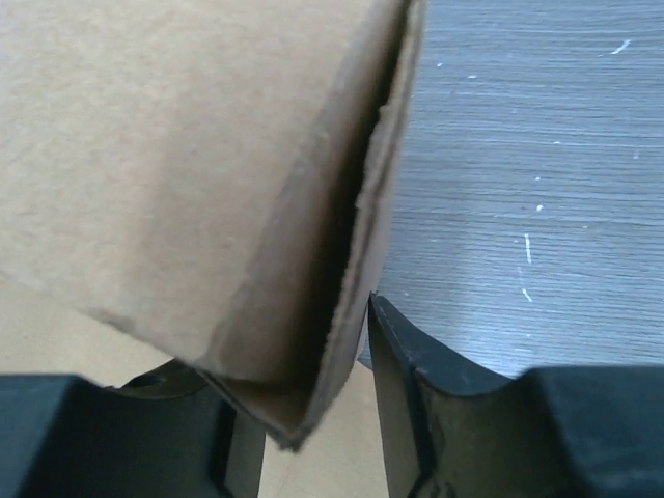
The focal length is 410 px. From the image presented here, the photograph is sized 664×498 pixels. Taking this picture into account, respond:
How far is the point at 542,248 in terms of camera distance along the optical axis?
22.9 centimetres

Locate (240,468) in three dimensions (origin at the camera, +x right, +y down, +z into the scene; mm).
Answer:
(-18, 45, 84)

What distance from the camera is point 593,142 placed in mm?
235

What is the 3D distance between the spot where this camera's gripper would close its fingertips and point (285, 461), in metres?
0.126

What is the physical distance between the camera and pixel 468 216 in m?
0.237

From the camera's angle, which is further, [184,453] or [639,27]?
[639,27]

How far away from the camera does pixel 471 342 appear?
225 mm

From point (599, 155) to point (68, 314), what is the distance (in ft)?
1.101

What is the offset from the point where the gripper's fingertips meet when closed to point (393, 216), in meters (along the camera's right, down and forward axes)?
(0.042, -0.040, 0.092)

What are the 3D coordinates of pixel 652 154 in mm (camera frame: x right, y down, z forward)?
(185, -57, 230)

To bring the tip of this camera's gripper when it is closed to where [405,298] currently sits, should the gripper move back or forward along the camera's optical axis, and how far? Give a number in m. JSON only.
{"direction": "forward", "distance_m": 0.084}

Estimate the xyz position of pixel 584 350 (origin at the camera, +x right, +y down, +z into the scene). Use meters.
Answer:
(0.139, 0.052, 0.217)

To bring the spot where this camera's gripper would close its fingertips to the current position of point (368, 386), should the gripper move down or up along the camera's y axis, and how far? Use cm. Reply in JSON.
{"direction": "down", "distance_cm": 5.6}

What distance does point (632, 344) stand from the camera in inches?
8.47

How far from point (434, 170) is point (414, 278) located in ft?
0.217

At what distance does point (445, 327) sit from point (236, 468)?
0.170m

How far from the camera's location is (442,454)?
59 mm

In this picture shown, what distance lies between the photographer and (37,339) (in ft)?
0.839

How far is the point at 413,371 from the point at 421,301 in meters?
0.158

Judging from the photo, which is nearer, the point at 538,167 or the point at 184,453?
the point at 184,453

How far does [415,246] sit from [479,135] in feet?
0.256

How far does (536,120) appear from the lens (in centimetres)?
24.1

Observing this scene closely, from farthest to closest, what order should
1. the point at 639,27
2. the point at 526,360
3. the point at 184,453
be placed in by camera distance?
the point at 639,27
the point at 526,360
the point at 184,453

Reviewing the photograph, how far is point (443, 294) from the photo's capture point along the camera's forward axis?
0.231 meters

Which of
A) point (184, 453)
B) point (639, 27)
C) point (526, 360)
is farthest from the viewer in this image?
point (639, 27)

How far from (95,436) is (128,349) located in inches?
9.22
